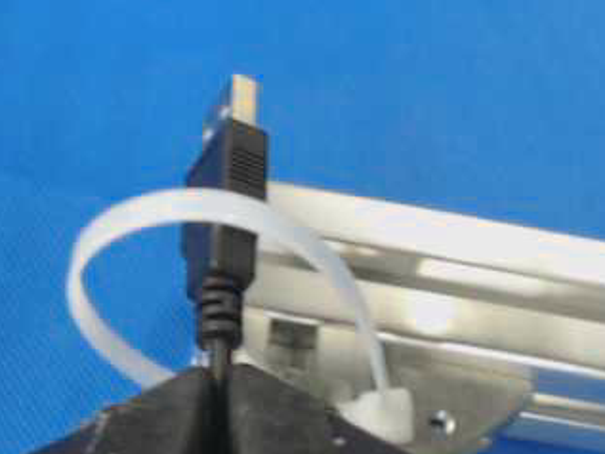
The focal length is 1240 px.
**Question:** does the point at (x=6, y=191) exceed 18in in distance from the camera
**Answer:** no

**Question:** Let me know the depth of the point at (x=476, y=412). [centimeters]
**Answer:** around 21.3cm

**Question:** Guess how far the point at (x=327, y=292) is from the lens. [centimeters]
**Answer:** around 21.5cm

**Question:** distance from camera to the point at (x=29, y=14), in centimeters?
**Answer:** around 27.7cm

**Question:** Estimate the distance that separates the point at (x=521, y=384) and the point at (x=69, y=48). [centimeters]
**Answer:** around 12.5cm

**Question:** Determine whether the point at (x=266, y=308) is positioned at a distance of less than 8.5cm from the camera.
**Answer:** no

